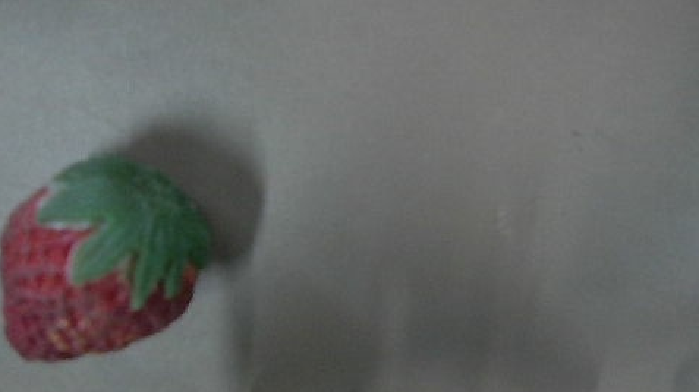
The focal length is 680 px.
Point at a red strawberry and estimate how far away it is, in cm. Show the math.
Pixel: (106, 249)
Opposite edges: (93, 160), (116, 348)
Size in pixels = sqrt((116 - 93)^2 + (348 - 160)^2) = 189 px
Real size: about 3.2 cm
Depth = focal length * real size / size in pixels = 680 * 3.2 / 189 = 11.5 cm
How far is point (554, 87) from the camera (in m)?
0.128
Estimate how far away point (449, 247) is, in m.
0.138
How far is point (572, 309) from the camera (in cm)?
14.4
